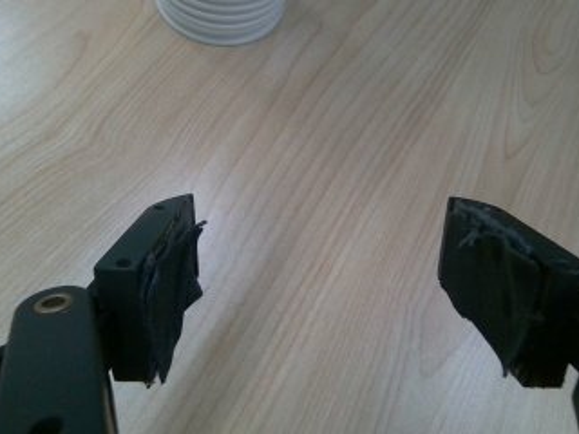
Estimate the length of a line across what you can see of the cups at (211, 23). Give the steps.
Actual span ≈ 5.9 cm
Endpoints: (169, 23), (277, 23)
Span in pixels = 277 - 169 = 108 px
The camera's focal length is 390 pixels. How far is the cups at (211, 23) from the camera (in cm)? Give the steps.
Distance from the camera = focal length * actual span / span in pixels = 390 * 5.9 / 108 = 21.3 cm
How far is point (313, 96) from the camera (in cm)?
20.8
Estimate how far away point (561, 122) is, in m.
0.23
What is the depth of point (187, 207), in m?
0.10
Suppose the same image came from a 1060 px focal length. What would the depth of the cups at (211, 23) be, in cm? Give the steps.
Distance from the camera = focal length * actual span / span in pixels = 1060 * 5.9 / 108 = 57.9 cm
